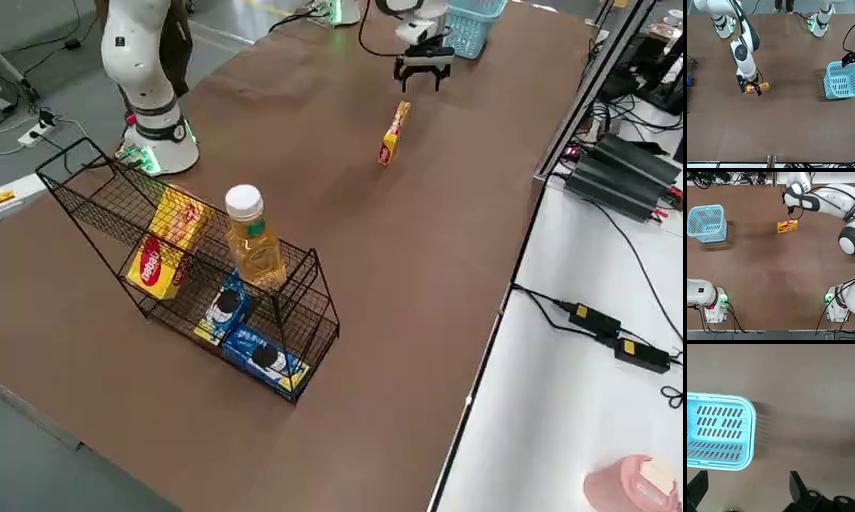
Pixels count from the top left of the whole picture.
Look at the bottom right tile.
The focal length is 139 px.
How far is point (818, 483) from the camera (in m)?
0.640
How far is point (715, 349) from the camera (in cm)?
53.5
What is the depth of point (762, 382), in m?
0.554
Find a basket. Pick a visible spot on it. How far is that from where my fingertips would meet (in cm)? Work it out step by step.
Where the fingertips would meet: pixel (749, 473), depth ≈ 15.6 cm
Basket: pixel (749, 412), depth ≈ 40.4 cm
Forward = object depth - fingertip depth = 40.4 - 15.6 = 24.8 cm
Right of the fingertips ≈ -1.3 cm
Down from the fingertips ≈ -9.7 cm
Straight-line distance = sqrt(forward^2 + right^2 + down^2) = sqrt(24.8^2 + (-1.3)^2 + (-9.7)^2) = 26.7 cm
